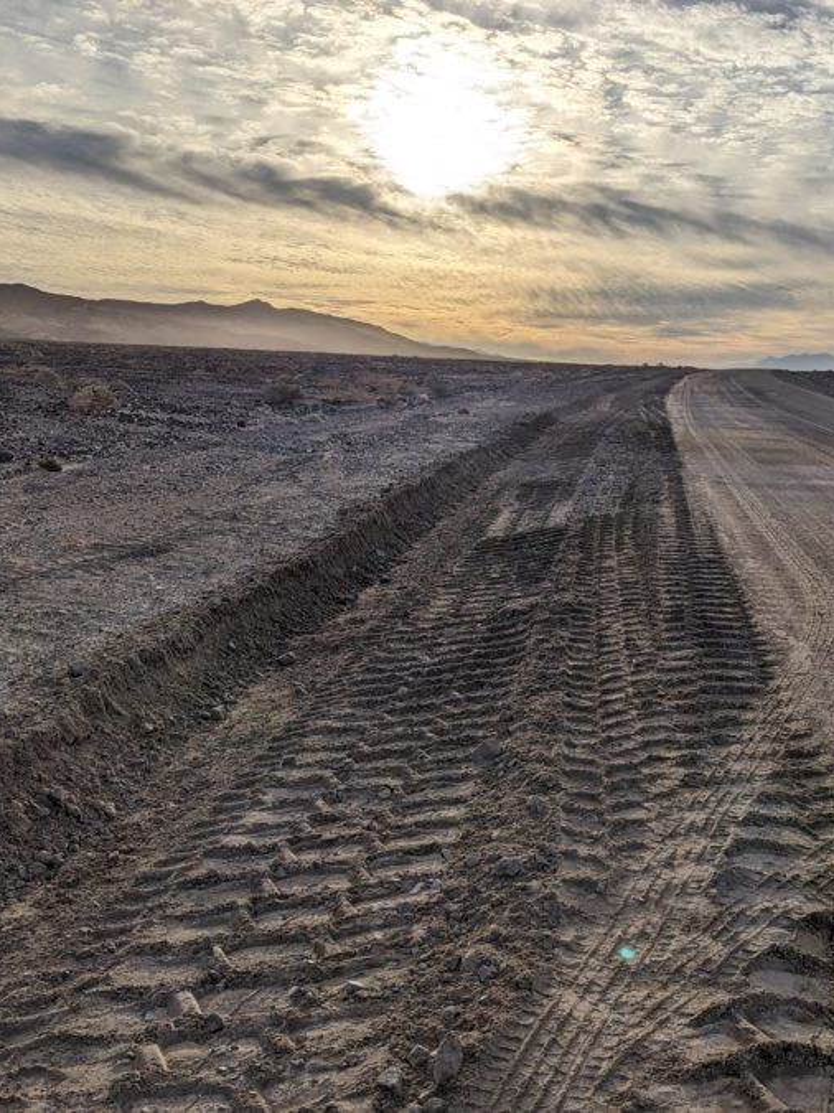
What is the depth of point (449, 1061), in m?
2.594
